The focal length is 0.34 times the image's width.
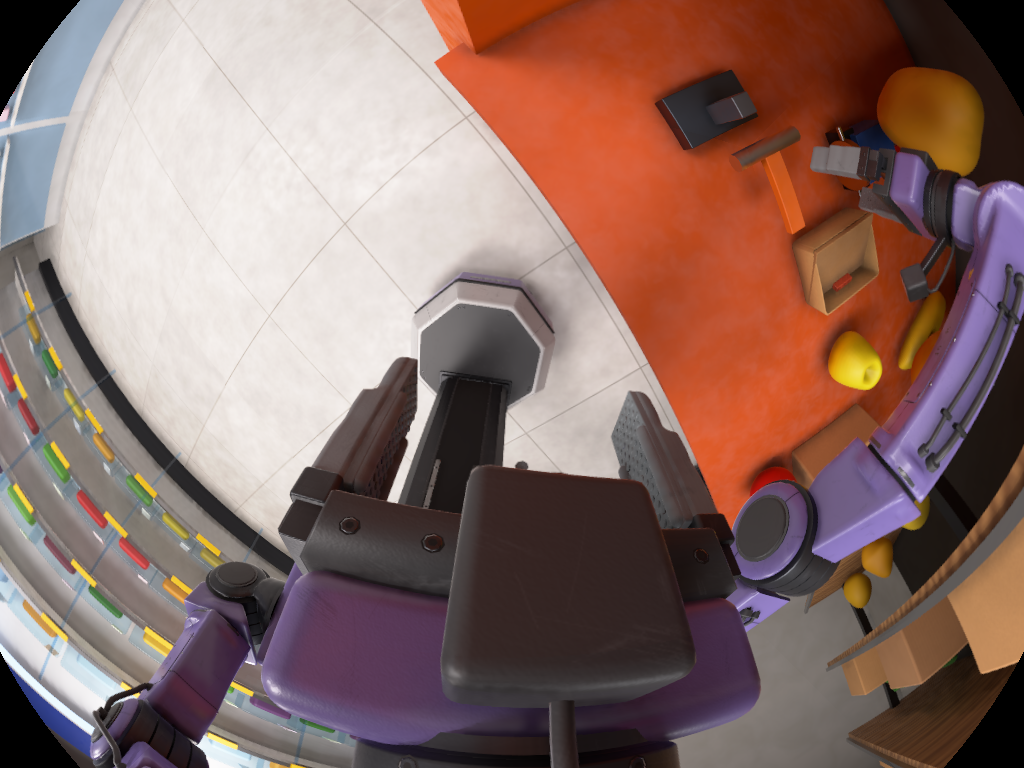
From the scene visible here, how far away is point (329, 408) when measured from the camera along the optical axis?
1.574m

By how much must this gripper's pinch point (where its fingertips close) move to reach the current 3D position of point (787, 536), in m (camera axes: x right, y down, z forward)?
(0.200, 0.106, 0.026)

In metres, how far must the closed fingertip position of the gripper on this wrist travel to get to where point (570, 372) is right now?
1.307

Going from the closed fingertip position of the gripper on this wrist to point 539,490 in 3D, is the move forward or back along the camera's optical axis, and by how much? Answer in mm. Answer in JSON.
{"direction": "back", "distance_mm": 106}

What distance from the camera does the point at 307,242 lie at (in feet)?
3.815

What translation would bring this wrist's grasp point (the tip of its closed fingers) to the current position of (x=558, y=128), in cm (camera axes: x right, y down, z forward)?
(5.7, -34.5, 21.3)

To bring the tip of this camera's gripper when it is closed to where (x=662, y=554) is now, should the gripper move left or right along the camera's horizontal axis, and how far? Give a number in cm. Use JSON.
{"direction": "right", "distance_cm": 1.8}

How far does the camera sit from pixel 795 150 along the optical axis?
1.105 ft

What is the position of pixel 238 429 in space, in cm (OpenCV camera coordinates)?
(-170.3, 28.3, 169.1)

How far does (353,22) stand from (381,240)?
0.954 meters

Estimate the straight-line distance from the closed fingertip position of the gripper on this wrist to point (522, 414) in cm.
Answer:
140.4

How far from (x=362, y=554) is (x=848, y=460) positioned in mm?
303

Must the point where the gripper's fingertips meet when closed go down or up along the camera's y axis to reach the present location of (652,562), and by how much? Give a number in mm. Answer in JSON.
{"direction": "down", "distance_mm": 18}

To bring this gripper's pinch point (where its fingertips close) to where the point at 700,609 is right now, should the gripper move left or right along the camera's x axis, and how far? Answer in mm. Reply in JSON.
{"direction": "right", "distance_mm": 35}

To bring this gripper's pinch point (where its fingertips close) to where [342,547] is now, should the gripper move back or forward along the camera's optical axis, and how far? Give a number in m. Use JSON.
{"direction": "back", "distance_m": 0.101}

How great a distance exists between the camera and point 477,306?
41.32 inches

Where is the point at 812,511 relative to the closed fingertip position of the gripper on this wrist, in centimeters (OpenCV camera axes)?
(22.0, 8.8, 2.1)

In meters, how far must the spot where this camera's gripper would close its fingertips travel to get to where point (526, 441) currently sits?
1.501

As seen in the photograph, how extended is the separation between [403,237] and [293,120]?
72.2 centimetres

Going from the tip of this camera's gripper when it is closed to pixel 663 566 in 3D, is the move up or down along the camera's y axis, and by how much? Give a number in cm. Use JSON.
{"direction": "down", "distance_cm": 1.8}
